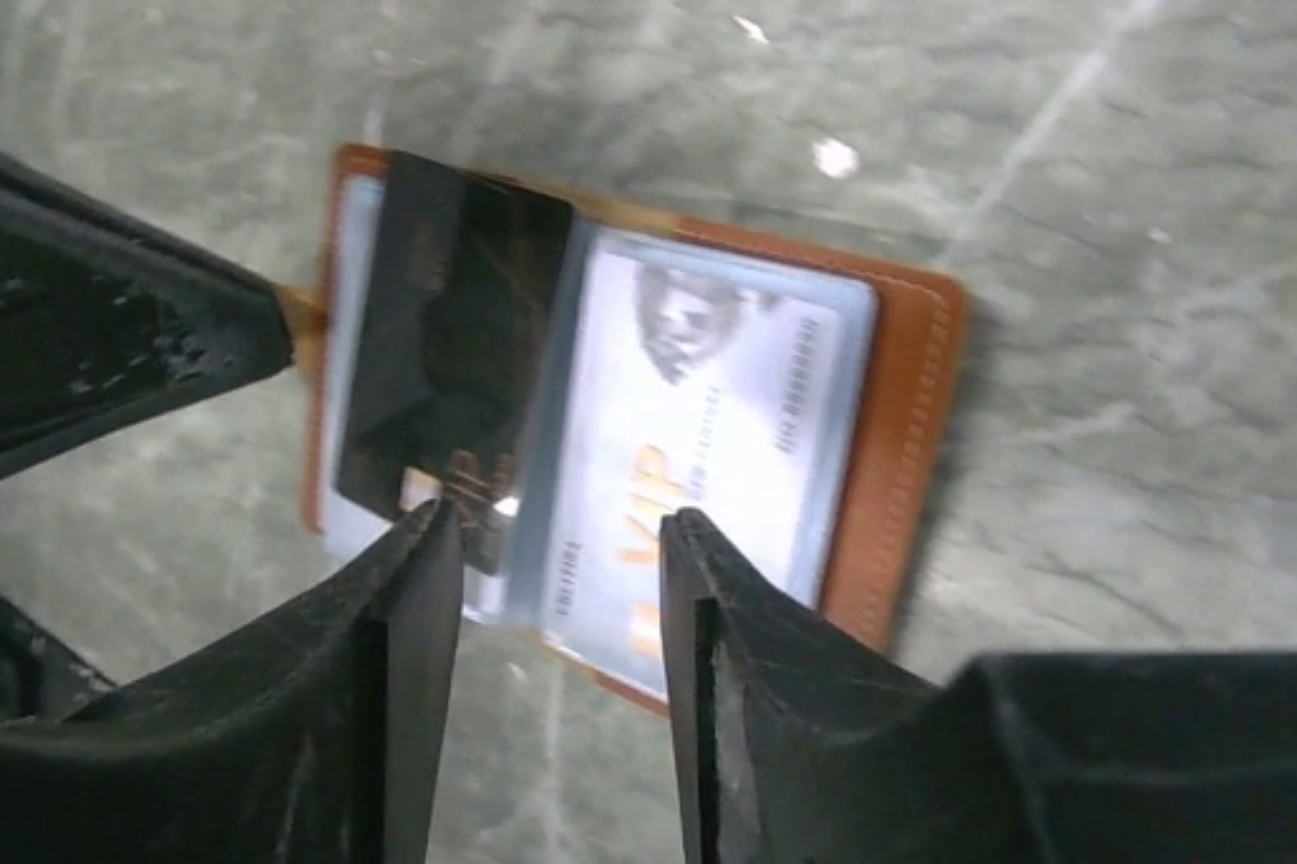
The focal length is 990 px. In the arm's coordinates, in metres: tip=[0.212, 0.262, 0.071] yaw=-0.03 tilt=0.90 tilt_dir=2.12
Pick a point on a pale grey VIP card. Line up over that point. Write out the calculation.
Pale grey VIP card: pixel (716, 379)
Where the gripper would land: (727, 458)
Gap right in the image ≈ -0.002 m
Gap up in the image ≈ 0.015 m
Image right, in the arm's axes = (cos(yaw), sin(yaw)) = (cos(-0.03), sin(-0.03)) = (1.000, -0.030)
Image up, in the arm's axes = (-sin(yaw), cos(yaw)) = (0.030, 1.000)
Move = gap right × image right + gap up × image up = -0.002 × (1.000, -0.030) + 0.015 × (0.030, 1.000) = (-0.002, 0.015) m
New position = tip + move = (0.212, 0.262) + (-0.002, 0.015) = (0.210, 0.277) m
Length of the move = √((-0.002)² + 0.015²) = 0.015 m
Lined up to begin with (within 0.02 m)? 0.015 < 0.02, so yes
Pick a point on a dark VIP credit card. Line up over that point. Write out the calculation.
Dark VIP credit card: pixel (469, 248)
Where the gripper would land: (727, 458)
Gap right in the image ≈ -0.061 m
Gap up in the image ≈ 0.038 m
Image right, in the arm's axes = (cos(yaw), sin(yaw)) = (cos(-0.03), sin(-0.03)) = (1.000, -0.030)
Image up, in the arm's axes = (-sin(yaw), cos(yaw)) = (0.030, 1.000)
Move = gap right × image right + gap up × image up = -0.061 × (1.000, -0.030) + 0.038 × (0.030, 1.000) = (-0.060, 0.040) m
New position = tip + move = (0.212, 0.262) + (-0.060, 0.040) = (0.152, 0.302) m
Length of the move = √((-0.060)² + 0.040²) = 0.072 m
Lined up to begin with (within 0.02 m)? 0.072 ≥ 0.02, so no
